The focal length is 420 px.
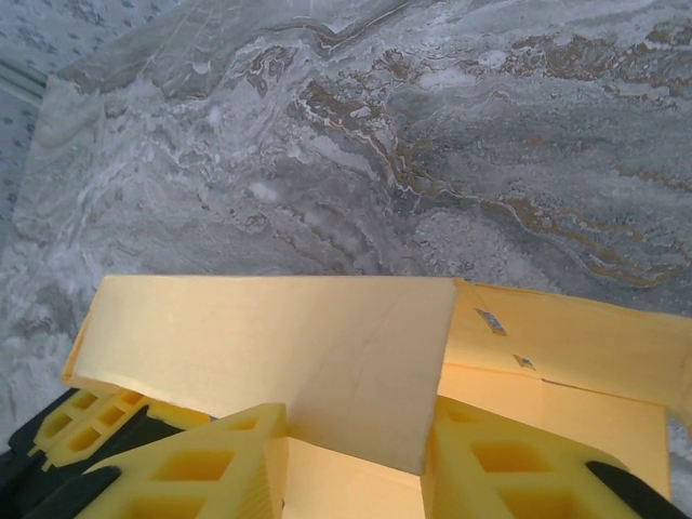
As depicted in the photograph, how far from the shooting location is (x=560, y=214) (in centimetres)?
22.2

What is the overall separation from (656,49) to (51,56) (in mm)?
717

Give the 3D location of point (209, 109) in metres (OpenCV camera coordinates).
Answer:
(-0.130, -0.142, 0.396)

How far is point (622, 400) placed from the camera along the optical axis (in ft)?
0.602

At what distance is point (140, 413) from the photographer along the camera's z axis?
0.161 meters

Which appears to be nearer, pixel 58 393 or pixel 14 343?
pixel 58 393

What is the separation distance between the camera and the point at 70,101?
55.3 centimetres

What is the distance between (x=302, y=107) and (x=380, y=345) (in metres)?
0.285

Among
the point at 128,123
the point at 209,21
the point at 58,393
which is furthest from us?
the point at 128,123

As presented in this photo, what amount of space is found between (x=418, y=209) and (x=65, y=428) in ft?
0.686

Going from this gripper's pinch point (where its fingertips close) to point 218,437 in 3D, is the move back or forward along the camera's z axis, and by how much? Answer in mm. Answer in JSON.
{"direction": "back", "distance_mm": 19}

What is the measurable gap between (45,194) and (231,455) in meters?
0.590

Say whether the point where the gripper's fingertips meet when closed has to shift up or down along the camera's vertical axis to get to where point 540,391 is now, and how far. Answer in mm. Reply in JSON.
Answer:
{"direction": "down", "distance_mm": 26}

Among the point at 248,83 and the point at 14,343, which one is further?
the point at 14,343

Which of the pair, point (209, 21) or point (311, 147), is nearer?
point (311, 147)

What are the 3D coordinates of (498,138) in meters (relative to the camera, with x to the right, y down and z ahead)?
(0.090, -0.072, 0.249)

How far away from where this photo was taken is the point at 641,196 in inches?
8.11

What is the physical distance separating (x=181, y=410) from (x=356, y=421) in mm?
113

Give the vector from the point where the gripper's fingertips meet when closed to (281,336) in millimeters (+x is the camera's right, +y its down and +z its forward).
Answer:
(-18, -16, 13)

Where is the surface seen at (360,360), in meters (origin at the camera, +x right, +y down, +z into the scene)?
(0.003, 0.022, 0.092)

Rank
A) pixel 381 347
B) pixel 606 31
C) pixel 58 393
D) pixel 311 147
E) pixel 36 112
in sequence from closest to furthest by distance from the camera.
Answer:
pixel 381 347, pixel 606 31, pixel 311 147, pixel 58 393, pixel 36 112

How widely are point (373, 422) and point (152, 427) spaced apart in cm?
11.5

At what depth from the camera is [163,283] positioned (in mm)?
144

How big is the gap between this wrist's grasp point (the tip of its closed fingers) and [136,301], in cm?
9.5

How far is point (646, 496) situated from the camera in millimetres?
56

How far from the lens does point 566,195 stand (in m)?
0.224

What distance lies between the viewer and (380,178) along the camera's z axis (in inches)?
11.19
